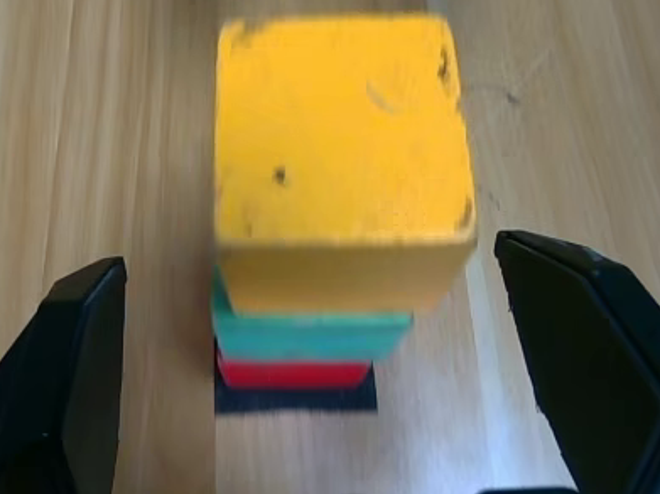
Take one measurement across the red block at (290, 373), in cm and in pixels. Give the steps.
Actual size ≈ 4.1 cm
Edges: (220, 369), (365, 379)
Size in the image = sqrt((365 - 220)^2 + (379 - 369)^2) = 145 px
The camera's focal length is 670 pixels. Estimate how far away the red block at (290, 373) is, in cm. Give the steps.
Depth = focal length * actual size / size in the image = 670 * 4.1 / 145 = 18.9 cm
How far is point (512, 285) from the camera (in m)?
0.117
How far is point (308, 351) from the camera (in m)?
0.156
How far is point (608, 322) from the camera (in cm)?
8.6
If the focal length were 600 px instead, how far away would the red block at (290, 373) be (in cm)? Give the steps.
Depth = focal length * actual size / size in the image = 600 * 4.1 / 145 = 17.0 cm
